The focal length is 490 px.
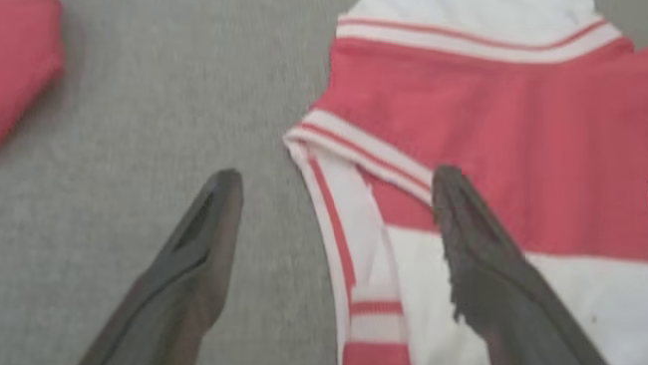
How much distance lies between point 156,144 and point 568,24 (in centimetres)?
23.6

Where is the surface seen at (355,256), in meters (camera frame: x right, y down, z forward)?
(0.011, 0.025, 0.165)

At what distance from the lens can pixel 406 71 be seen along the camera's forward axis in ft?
0.736

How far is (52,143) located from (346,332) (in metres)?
0.120

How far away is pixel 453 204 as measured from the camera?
93mm

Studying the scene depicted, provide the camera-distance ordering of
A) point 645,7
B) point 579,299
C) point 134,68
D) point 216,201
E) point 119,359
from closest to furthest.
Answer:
1. point 119,359
2. point 216,201
3. point 579,299
4. point 134,68
5. point 645,7

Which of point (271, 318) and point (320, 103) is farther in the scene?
point (320, 103)

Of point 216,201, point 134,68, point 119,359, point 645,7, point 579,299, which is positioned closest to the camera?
point 119,359

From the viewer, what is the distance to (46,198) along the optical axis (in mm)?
160

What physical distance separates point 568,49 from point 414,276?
17.9cm

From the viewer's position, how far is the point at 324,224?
172mm

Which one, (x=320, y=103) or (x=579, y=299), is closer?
(x=579, y=299)

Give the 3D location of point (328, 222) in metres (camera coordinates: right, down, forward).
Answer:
(0.002, 0.014, 0.173)

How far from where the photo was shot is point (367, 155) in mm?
190

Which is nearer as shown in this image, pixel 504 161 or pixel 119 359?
pixel 119 359

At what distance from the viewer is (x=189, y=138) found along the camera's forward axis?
0.183 metres

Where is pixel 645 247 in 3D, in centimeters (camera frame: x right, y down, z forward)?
(12.8, 2.6, 19.1)

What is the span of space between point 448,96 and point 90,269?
158mm

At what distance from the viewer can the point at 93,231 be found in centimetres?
15.7

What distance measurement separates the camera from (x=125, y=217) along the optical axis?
16.2 centimetres

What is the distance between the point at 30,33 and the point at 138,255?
0.300ft

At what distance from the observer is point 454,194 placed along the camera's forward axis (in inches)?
3.72

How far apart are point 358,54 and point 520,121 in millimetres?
80
